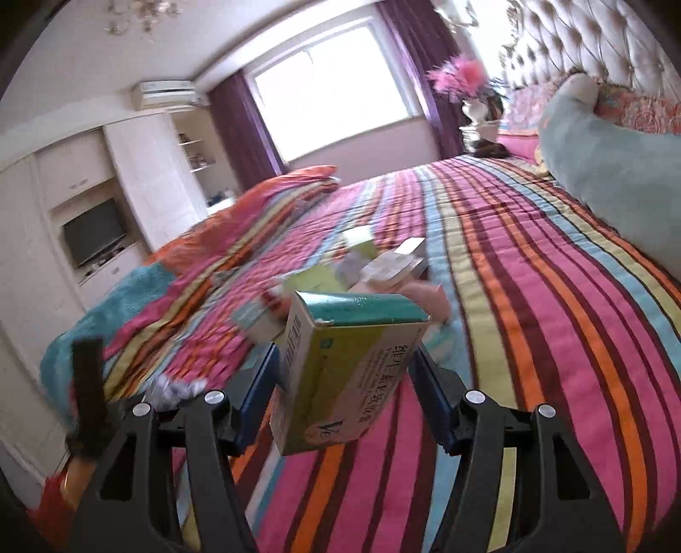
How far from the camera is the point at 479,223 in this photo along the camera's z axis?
46.3cm

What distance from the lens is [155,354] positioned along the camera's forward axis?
1.593 feet

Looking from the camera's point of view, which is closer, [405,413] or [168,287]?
[405,413]

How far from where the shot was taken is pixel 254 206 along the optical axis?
929 mm

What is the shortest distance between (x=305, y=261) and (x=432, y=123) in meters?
2.484

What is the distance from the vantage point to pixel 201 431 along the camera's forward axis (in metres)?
0.056

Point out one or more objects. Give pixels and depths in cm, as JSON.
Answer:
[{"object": "box", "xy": [345, 366], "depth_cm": 9.4}]

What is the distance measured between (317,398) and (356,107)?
3.120 metres

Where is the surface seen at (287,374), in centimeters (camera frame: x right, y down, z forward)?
(-2.3, 3.7, 10.0)

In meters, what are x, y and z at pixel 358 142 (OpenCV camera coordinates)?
(0.155, -1.573, 2.639)

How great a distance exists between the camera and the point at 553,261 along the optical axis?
0.279 m

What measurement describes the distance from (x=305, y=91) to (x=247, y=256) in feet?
8.960

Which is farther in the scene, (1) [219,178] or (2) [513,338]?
(1) [219,178]

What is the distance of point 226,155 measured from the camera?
113.46 inches

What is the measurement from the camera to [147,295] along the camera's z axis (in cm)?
55.7

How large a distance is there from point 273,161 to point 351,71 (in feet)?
4.723

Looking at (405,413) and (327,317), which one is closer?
(327,317)

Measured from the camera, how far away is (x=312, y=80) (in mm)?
2385
